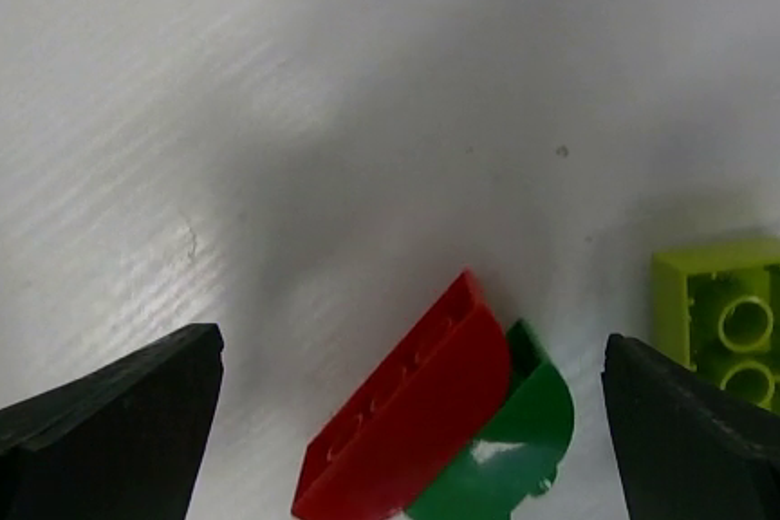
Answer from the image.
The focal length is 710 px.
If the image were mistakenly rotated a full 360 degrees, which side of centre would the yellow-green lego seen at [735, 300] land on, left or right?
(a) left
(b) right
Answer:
(b)
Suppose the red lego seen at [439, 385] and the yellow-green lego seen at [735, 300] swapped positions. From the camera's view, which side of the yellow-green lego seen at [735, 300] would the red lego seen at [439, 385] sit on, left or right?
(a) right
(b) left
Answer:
(a)
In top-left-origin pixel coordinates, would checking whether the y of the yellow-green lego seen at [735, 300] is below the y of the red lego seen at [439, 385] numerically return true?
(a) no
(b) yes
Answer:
(b)
